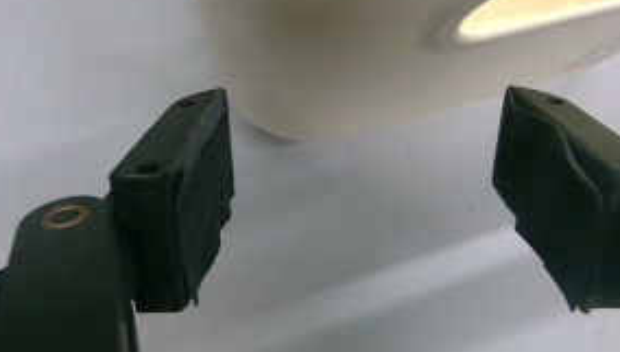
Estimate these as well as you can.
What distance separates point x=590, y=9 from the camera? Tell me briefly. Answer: Depth: 102 mm.
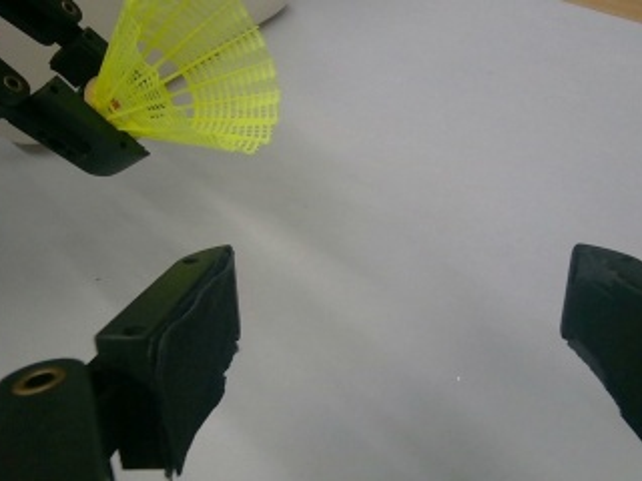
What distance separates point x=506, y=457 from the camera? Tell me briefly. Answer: Depth: 155 mm.
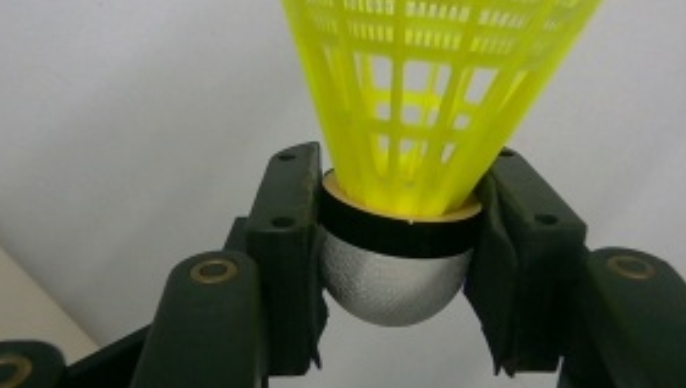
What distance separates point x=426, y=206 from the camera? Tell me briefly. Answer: Depth: 89 mm.
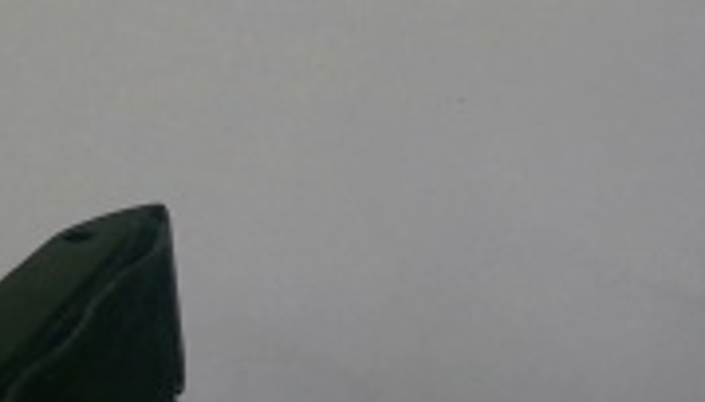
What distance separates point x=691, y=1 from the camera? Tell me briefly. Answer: Depth: 206 mm.
